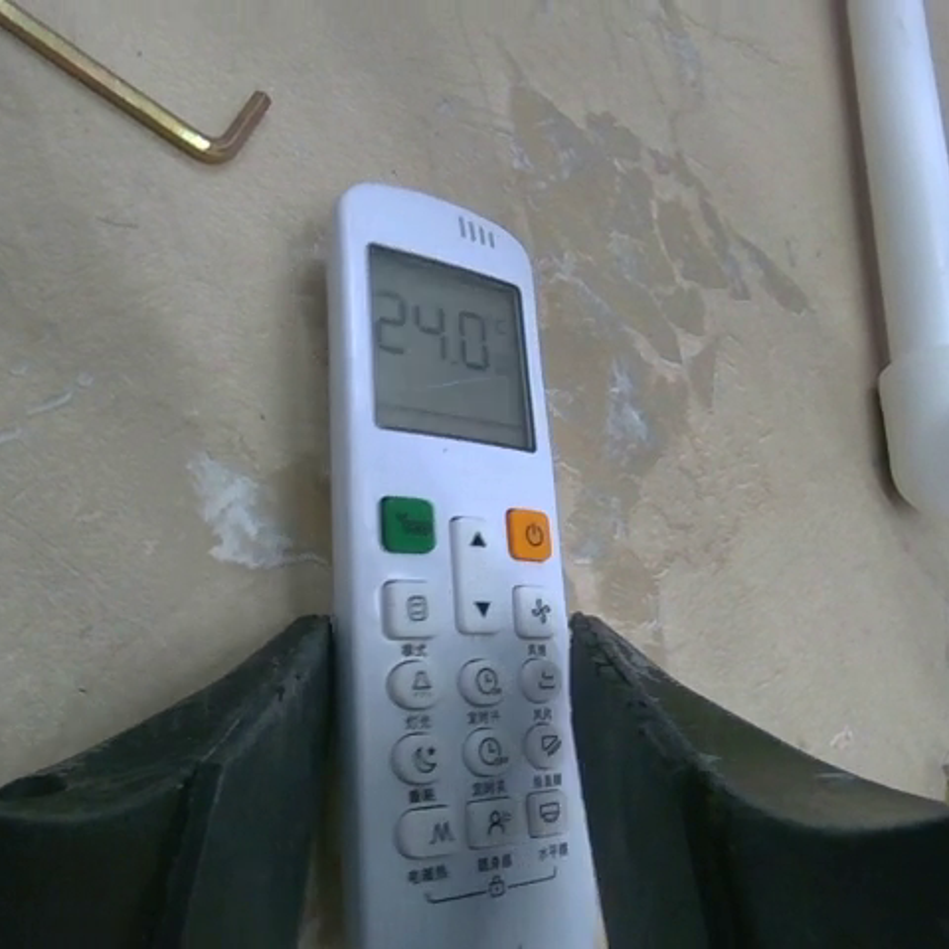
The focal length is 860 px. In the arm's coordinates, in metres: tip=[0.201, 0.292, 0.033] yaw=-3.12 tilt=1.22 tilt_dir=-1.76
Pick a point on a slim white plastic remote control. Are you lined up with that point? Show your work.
Slim white plastic remote control: at (469, 864)
Where the gripper would land if it went straight down: (447, 638)
Error right in the image ≈ 0.002 m
Error up in the image ≈ -0.036 m
Image right, in the arm's axes = (cos(yaw), sin(yaw)) = (cos(-3.12), sin(-3.12)) = (-1.000, -0.022)
Image up, in the arm's axes = (-sin(yaw), cos(yaw)) = (0.022, -1.000)
Move = error right * image right + error up * image up = 0.002 * (-1.000, -0.022) + (-0.036) * (0.022, -1.000) = (-0.003, 0.036) m
Target = tip + move = (0.201, 0.292) + (-0.003, 0.036) = (0.198, 0.328) m
Length of the move = sqrt((-0.003)^2 + 0.036^2) = 0.036 m
Lined up (within 0.02 m)? 0.036 >= 0.02, so no
